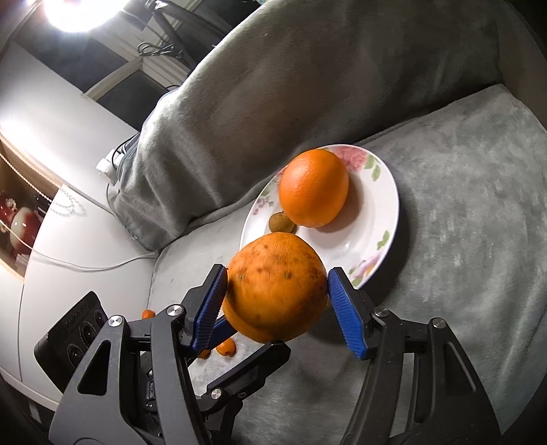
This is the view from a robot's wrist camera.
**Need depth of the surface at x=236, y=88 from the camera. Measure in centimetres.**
19.6

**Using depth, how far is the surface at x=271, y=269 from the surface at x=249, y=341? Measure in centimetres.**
15.1

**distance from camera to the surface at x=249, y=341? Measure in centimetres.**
20.5

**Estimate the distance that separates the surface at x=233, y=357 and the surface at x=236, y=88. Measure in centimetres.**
30.6

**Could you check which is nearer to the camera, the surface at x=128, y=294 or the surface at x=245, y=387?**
surface at x=245, y=387

